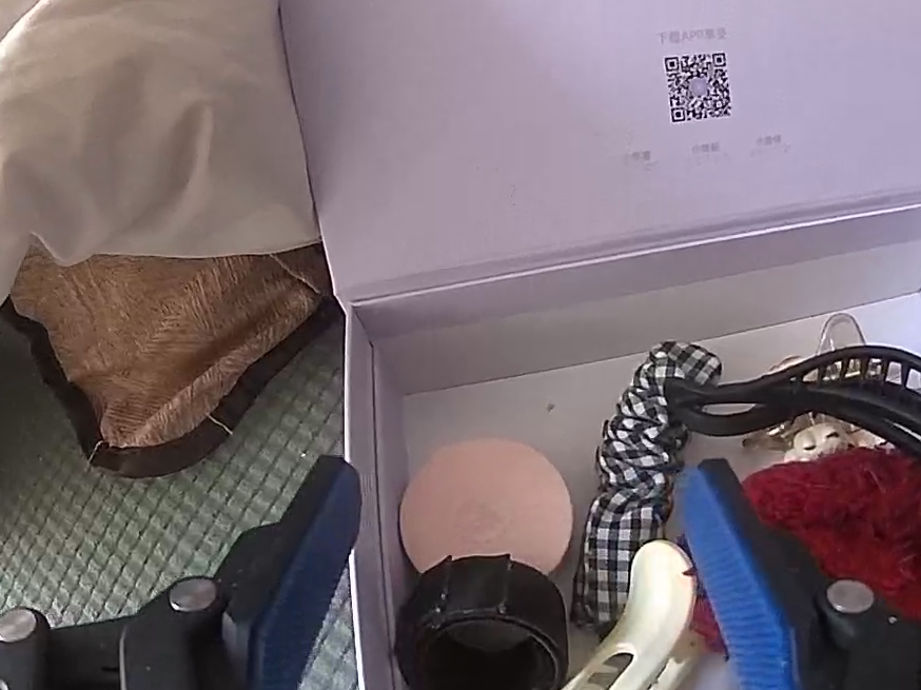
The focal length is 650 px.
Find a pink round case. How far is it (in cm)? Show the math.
Position in the image: (486, 508)
Edges: (400, 503), (572, 507)
Size in pixels = √((572 - 400)² + (507 - 503)²) = 172 px
Real size ≈ 5.1 cm
Distance = focal length × real size / size in pixels = 650 × 5.1 / 172 = 19.3 cm
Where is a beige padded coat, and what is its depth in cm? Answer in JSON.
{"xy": [38, 34], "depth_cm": 10.3}
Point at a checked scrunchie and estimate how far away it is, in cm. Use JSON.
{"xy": [627, 455], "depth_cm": 18.2}
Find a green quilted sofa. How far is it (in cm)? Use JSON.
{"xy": [112, 539], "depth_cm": 19.5}
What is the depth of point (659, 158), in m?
0.181
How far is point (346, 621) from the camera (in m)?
0.184
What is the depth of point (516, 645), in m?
0.155
